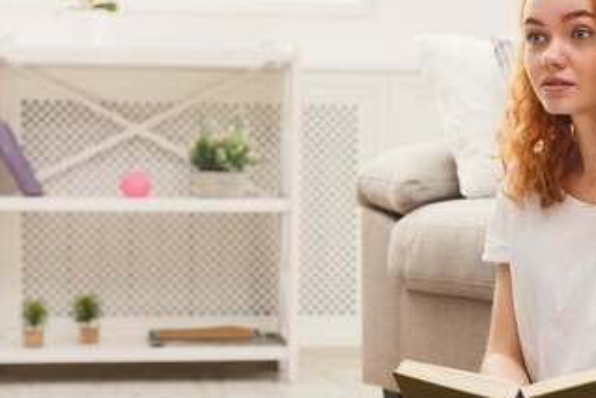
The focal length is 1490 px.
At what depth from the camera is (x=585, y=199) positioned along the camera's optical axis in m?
1.84

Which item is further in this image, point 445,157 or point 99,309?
point 99,309

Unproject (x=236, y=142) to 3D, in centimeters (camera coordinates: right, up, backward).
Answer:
(-16, 15, -389)

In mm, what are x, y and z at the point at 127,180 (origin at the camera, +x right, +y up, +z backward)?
(-442, 48, -3912)

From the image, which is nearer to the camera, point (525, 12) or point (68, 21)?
point (525, 12)

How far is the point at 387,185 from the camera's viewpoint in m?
2.80

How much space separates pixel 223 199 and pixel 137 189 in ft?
0.77

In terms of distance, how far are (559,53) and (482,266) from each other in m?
0.71

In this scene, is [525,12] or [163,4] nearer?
[525,12]

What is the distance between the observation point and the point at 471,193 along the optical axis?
2728mm

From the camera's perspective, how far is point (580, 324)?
5.89 feet

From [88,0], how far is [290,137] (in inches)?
25.3

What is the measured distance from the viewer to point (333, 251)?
424 cm

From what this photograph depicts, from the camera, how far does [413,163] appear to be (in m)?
2.81

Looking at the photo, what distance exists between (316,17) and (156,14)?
0.45 metres

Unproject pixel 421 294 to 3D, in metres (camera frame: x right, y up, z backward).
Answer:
(0.22, -0.17, -2.67)

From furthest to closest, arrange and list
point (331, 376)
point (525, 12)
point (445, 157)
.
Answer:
1. point (331, 376)
2. point (445, 157)
3. point (525, 12)

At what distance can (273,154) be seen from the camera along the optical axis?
4.19 metres

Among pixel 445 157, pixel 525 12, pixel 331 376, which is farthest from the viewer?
pixel 331 376

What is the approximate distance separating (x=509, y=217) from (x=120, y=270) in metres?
2.38

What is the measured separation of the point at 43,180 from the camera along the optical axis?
408 cm

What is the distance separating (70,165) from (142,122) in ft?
0.76

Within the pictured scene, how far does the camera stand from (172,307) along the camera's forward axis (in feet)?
13.7
